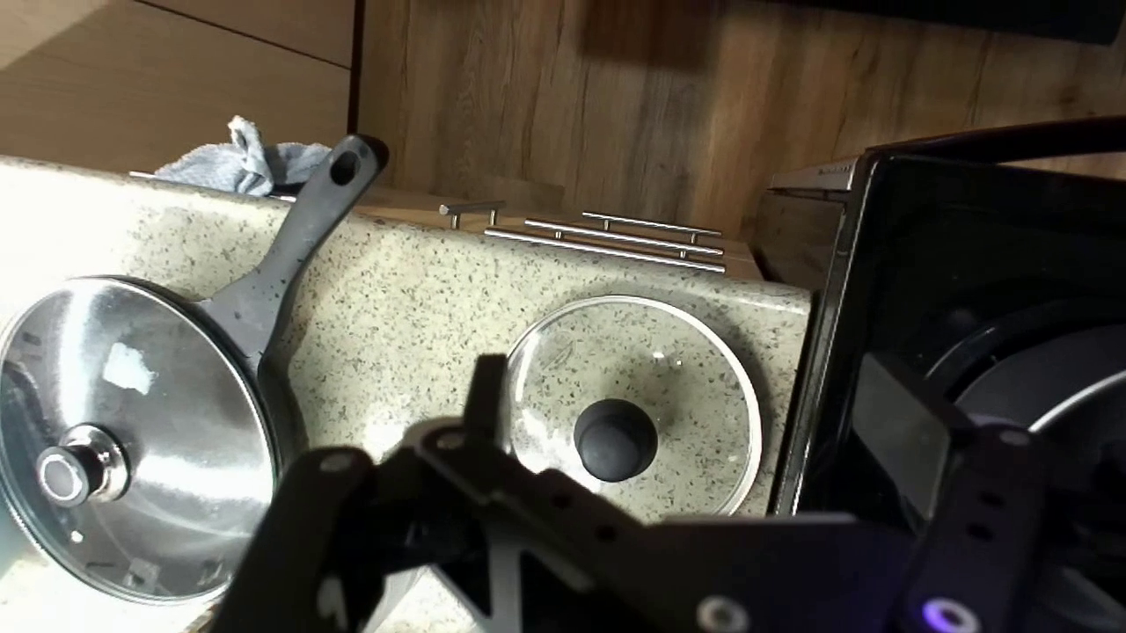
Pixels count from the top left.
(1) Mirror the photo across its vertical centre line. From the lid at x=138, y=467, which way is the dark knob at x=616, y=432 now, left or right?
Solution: Left.
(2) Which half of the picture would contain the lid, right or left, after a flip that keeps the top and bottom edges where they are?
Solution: Right.
